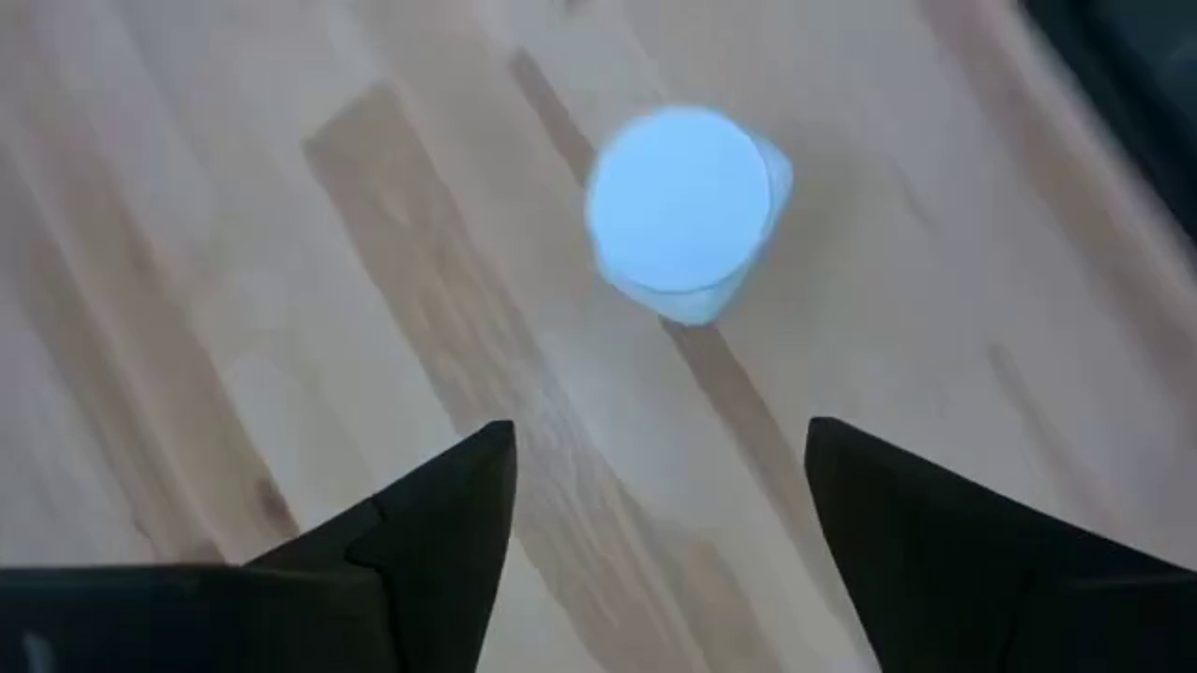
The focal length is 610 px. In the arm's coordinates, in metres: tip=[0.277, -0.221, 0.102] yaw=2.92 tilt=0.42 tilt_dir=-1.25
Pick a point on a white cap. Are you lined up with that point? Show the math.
White cap: pixel (679, 204)
Where the gripper would land: (702, 399)
Offset right in the image: about 0.002 m
Offset up in the image: about 0.049 m
Image right, in the arm's axes = (cos(yaw), sin(yaw)) = (cos(2.92), sin(2.92)) = (-0.976, 0.220)
Image up, in the arm's axes = (-sin(yaw), cos(yaw)) = (-0.220, -0.976)
Move = offset right * image right + offset up * image up = 0.002 * (-0.976, 0.220) + 0.049 * (-0.220, -0.976) = (-0.013, -0.047) m
New position = tip + move = (0.277, -0.221) + (-0.013, -0.047) = (0.264, -0.268) m
Distance to move = sqrt((-0.013)^2 + (-0.047)^2) = 0.049 m
Lined up (within 0.02 m)? 0.049 >= 0.02, so no
